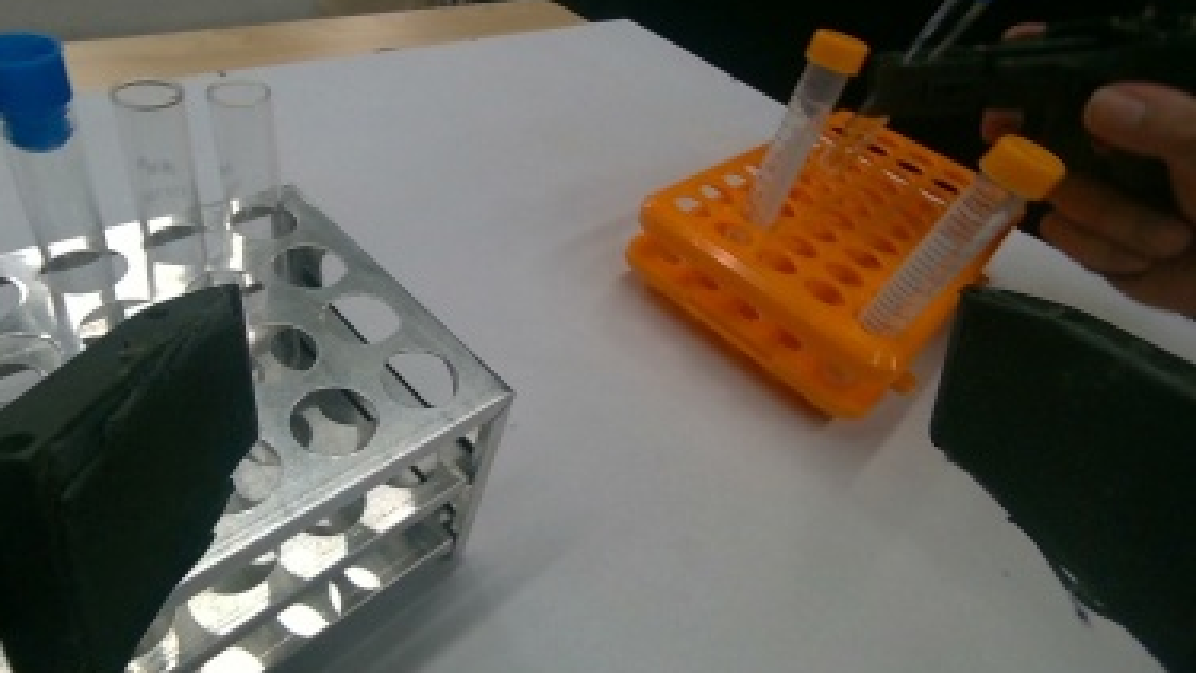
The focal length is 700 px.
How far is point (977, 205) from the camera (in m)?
0.23
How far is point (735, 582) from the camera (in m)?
0.23
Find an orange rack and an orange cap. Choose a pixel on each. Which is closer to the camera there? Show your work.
Orange rack: pixel (776, 285), depth ~ 27.6 cm
Orange cap: pixel (1018, 164), depth ~ 21.5 cm
Compare the depths: 21.5 < 27.6
Closer: orange cap
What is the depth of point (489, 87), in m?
0.47
